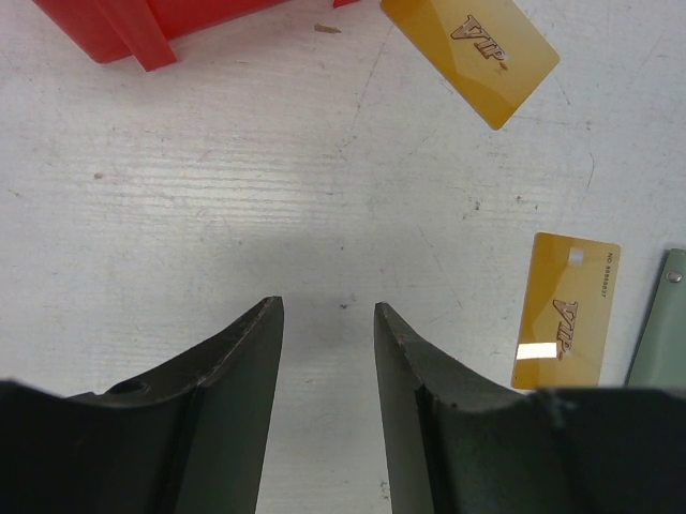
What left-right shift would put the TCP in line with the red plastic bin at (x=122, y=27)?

2.8 inches left

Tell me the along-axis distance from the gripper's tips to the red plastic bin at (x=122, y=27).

2.7 inches

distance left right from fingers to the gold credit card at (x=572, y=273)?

5.1 inches right

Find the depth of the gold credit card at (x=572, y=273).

8.9 inches

